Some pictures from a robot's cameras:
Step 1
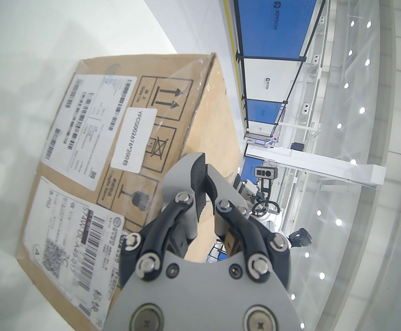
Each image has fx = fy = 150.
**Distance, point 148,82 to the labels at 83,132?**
73 mm

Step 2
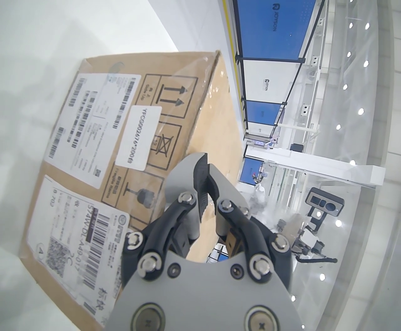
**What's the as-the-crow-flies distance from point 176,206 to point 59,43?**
199 mm

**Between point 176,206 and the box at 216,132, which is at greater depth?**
the box at 216,132

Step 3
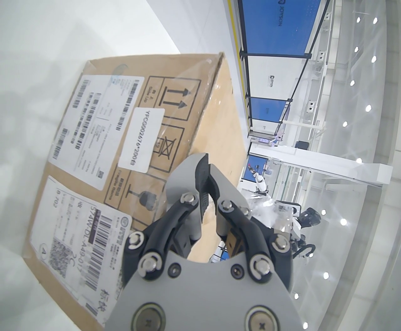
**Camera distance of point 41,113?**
134 mm

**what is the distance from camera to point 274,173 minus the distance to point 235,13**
3442 mm

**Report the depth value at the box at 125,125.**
119 mm

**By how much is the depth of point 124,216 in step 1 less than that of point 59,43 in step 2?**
32 mm

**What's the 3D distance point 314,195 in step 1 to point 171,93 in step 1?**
5850 mm

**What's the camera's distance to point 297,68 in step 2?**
2442 mm

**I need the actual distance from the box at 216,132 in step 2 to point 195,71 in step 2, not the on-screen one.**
56 mm

